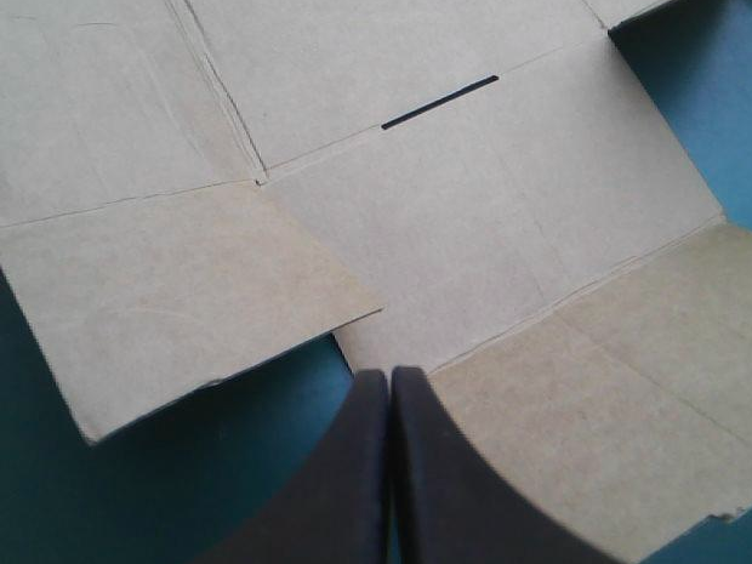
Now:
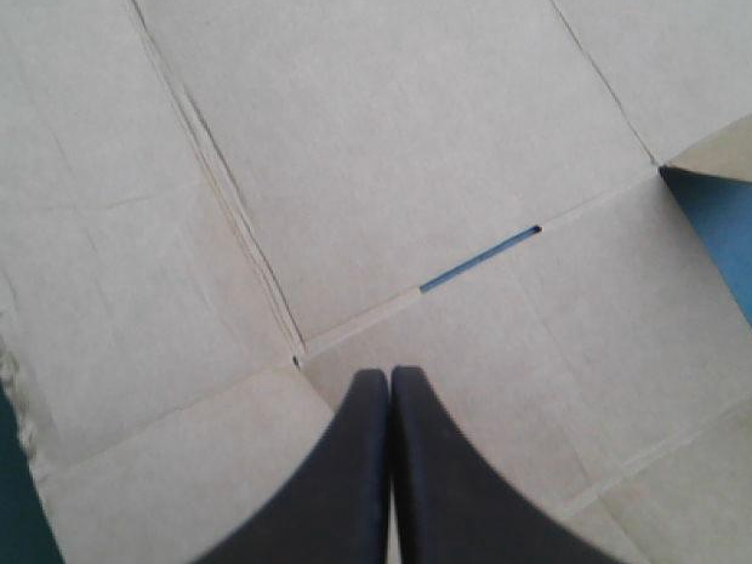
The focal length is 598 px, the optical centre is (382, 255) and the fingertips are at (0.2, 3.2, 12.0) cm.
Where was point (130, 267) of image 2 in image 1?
[93, 78]
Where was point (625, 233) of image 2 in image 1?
[577, 84]
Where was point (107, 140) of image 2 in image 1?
out of view
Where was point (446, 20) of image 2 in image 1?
out of view
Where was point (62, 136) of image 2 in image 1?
out of view
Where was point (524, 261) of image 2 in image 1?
[482, 105]
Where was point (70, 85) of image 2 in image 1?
out of view
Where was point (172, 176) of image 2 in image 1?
[140, 11]
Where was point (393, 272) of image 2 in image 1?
[356, 111]
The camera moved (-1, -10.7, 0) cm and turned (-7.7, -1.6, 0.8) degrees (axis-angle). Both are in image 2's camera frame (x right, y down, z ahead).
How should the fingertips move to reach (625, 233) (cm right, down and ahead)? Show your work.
Match in image 1: (577, 84)
Lens distortion: small
With the camera's turn undone = (577, 84) rotated by (7.7, 1.6, -0.8) degrees = (603, -12)
Shift in y = -12 - 233 = -245 px
Pixels from centre = -12 - 255 = -267 px
Depth = (focal length * move down - pixels from centre * move ahead) / shift = (598 * (-10.7) - (-267) * 0) / (-245) = (-6398.6 - 0) / (-245) = -6398.6 / (-245) = 26.1 cm
Right of the camera = (x - centre x) * depth / focal length = (625 - 382) * 26.1 / 598 = 10.6 cm
Down from the camera = (y - centre y) * depth / focal length = (233 - 255) * 26.1 / 598 = -1.0 cm
Offset = (right, down, depth) - fingertips = (10.6, -1.0, 26.1) - (0.2, 3.2, 12.0) = (10.4, -4.2, 14.1) cm
Between the fingers? no
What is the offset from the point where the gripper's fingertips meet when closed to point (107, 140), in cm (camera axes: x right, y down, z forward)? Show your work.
Match in image 1: out of view, so can't triangulate
Depth by eye ~ 25.3 cm
Right of the camera = (x - centre x) * depth / focal length = (107 - 382) * 25.3 / 598 = -11.6 cm
Down from the camera = (y - centre y) * depth / focal length = (140 - 255) * 25.3 / 598 = -4.9 cm
Offset = (right, down, depth) - fingertips = (-11.6, -4.9, 25.3) - (0.2, 3.2, 12.0) = (-11.8, -8.1, 13.3) cm
Between the fingers? no
